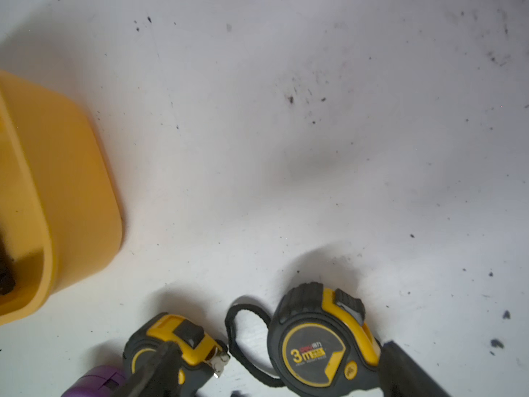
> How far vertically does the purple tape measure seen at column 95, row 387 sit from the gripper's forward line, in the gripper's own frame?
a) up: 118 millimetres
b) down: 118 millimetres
b
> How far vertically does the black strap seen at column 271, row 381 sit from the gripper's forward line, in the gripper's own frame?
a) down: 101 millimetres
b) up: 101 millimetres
a
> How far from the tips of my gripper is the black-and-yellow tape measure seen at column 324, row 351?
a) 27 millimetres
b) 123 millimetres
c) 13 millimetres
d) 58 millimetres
d
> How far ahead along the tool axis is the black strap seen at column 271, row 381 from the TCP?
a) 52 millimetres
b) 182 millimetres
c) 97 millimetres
a
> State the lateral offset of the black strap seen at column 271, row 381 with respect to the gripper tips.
left: 4 millimetres
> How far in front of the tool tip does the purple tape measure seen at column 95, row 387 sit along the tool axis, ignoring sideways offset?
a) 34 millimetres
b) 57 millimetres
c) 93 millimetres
b
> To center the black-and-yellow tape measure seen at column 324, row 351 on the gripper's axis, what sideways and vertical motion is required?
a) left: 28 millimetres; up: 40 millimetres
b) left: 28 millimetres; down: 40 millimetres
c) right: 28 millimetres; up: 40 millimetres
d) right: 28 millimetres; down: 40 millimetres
d
